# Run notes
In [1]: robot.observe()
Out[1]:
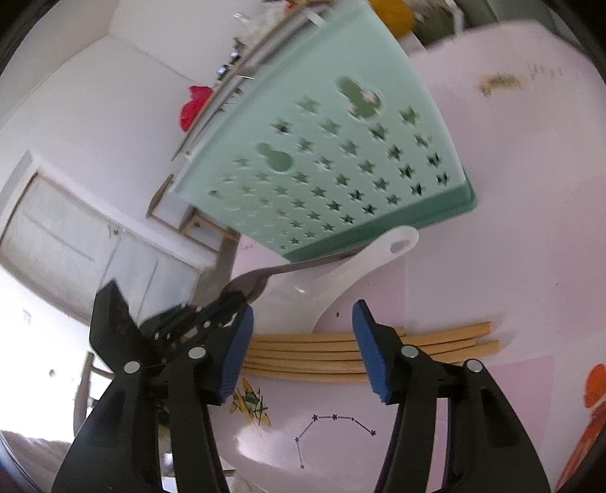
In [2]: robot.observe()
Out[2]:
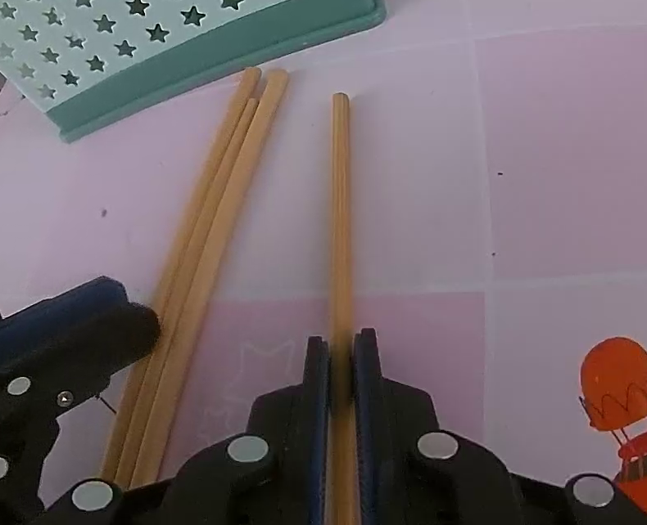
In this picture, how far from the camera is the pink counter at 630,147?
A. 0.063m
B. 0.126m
B. 0.126m
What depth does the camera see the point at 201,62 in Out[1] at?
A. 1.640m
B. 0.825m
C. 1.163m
A. 1.640m
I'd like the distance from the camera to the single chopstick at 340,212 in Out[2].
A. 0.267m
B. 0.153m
B. 0.153m
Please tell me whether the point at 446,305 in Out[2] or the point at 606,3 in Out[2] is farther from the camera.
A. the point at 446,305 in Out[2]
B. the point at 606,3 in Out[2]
B. the point at 606,3 in Out[2]
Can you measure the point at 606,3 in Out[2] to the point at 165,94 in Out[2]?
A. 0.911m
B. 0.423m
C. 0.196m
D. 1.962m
C. 0.196m
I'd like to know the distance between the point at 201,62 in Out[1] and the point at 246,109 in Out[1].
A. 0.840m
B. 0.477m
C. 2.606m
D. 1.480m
C. 2.606m
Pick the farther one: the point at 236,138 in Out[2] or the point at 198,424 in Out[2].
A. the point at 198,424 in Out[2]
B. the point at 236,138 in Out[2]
B. the point at 236,138 in Out[2]
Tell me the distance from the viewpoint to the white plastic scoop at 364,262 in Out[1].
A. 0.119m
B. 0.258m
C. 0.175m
C. 0.175m
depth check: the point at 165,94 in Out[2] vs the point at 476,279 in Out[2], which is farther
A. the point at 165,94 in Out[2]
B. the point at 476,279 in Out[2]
A. the point at 165,94 in Out[2]
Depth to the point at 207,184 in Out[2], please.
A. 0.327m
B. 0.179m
B. 0.179m
